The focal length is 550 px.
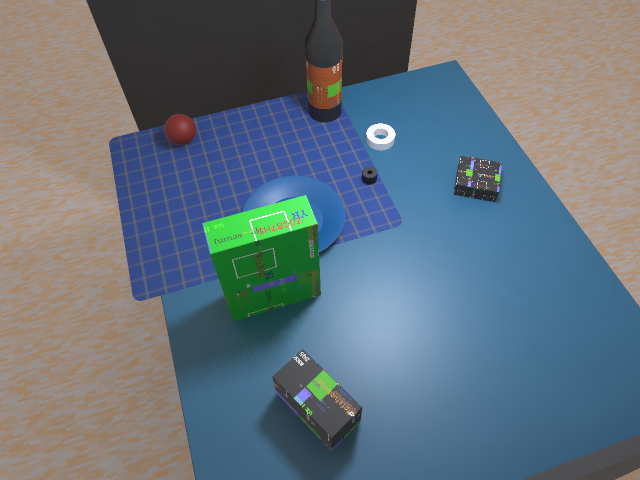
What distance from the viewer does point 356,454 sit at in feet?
2.728

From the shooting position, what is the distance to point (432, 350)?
92.3cm

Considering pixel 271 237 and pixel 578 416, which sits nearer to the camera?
pixel 271 237

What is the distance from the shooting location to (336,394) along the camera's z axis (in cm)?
80.7

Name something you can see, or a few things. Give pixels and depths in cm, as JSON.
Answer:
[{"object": "box", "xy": [317, 399], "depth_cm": 80.3}]

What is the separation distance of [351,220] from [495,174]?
304 millimetres

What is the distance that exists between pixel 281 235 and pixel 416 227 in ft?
1.193

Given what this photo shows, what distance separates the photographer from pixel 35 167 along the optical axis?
2.213m

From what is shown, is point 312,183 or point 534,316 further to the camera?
point 312,183

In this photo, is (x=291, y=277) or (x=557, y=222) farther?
(x=557, y=222)

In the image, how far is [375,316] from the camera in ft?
3.153

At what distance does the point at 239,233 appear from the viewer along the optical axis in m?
0.798

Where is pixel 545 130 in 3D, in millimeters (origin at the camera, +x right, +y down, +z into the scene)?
(936, -455, 2266)

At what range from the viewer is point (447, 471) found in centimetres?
81.5

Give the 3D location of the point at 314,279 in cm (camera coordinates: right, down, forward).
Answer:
(-0.9, 6.8, 93.3)

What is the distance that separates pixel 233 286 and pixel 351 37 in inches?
36.85

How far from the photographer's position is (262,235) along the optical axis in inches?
31.30

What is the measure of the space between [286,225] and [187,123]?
0.482 metres
